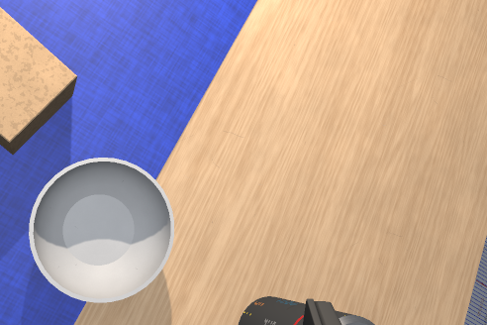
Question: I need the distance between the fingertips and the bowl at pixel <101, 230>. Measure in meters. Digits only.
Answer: 0.237

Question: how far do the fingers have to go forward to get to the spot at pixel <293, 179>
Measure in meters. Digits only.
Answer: 0.289

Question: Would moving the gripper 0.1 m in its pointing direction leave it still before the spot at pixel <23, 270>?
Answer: yep

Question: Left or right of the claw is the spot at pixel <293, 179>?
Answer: right

